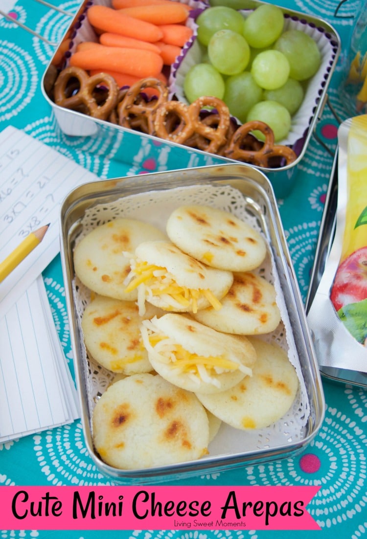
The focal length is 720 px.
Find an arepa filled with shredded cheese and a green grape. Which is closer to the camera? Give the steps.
Arepa filled with shredded cheese: pixel (196, 354), depth ~ 32.0 cm
Green grape: pixel (241, 94), depth ~ 44.5 cm
Comparison: 32.0 < 44.5
Closer: arepa filled with shredded cheese
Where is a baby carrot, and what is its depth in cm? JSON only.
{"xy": [120, 61], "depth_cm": 44.7}
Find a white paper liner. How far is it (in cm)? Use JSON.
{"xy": [282, 336], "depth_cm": 36.9}
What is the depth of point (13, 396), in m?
0.371
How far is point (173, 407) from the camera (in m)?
0.340
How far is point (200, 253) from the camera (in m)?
0.350
